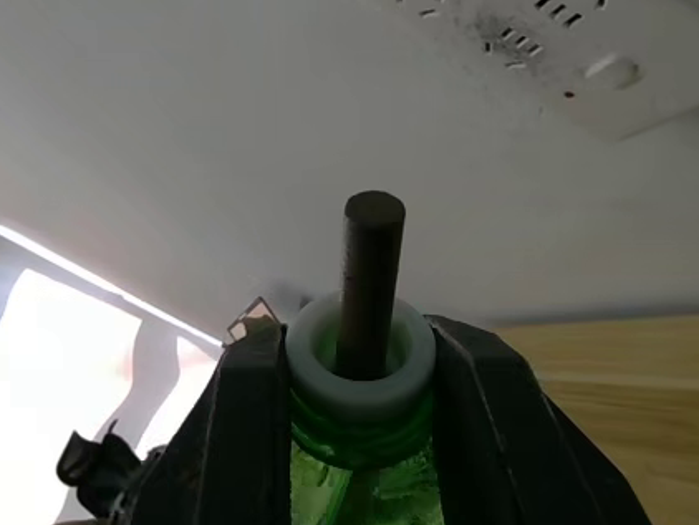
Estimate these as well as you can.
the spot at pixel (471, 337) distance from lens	8.8 cm
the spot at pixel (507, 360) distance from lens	7.9 cm
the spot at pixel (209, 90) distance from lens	43.5 cm
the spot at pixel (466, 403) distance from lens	7.5 cm
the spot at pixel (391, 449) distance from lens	8.8 cm
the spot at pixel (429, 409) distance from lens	8.9 cm
